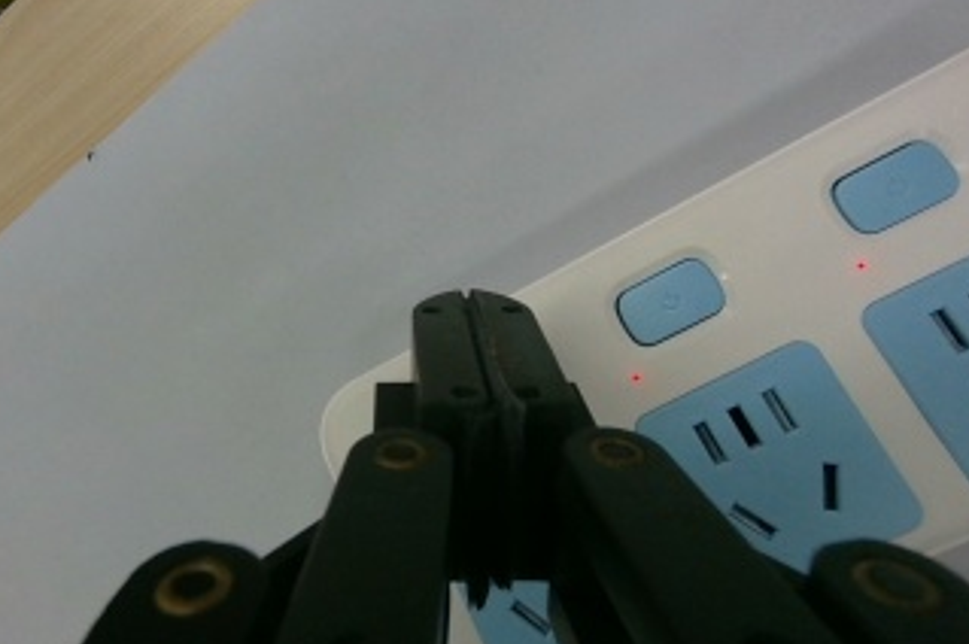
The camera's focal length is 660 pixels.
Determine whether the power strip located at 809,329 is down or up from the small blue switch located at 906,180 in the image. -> Down
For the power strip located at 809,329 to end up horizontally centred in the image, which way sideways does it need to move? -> Left
